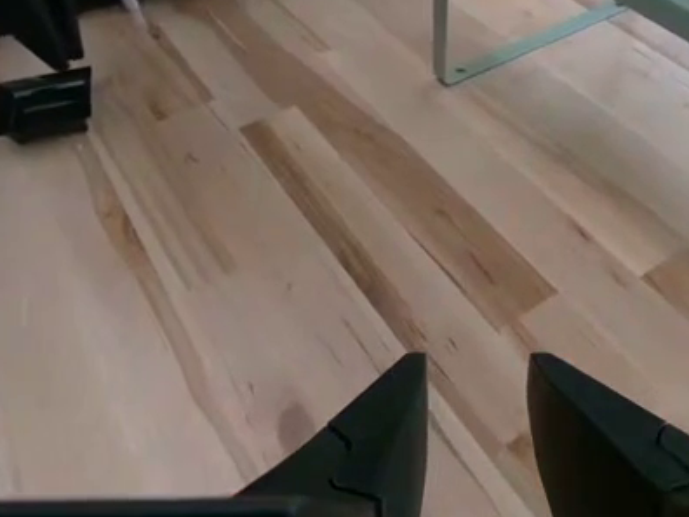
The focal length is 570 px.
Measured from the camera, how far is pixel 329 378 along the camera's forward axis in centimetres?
28.0

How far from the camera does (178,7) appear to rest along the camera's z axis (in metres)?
0.52

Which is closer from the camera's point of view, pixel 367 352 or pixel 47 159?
pixel 367 352

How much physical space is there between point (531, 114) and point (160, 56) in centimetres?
29.3

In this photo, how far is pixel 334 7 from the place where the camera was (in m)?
0.50

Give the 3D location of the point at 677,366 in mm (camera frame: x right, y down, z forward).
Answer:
(166, 54, 257)

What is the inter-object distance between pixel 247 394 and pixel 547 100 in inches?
11.36

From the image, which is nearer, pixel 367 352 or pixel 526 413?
pixel 526 413

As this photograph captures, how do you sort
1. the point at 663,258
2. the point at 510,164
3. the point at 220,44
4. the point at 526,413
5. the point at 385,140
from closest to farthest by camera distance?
the point at 526,413 → the point at 663,258 → the point at 510,164 → the point at 385,140 → the point at 220,44

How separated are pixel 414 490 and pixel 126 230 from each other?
1.029 ft

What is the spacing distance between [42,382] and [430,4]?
40.8 cm

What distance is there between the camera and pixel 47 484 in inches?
10.46

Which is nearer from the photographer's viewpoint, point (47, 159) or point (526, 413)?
point (526, 413)

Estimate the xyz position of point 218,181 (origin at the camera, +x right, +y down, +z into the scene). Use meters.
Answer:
(-0.078, -0.049, 0.377)

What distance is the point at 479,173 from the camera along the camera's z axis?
0.36 meters

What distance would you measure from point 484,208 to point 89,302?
0.23 metres

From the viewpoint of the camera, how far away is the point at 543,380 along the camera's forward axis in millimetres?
88

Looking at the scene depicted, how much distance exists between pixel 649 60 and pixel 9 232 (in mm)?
460

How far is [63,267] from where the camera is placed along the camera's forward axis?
0.34 m

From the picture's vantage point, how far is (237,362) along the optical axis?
0.29m

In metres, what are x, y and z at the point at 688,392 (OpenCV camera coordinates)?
(0.166, 0.065, 0.248)

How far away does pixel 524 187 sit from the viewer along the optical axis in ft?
1.13

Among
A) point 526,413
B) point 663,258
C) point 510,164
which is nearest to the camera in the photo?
point 526,413
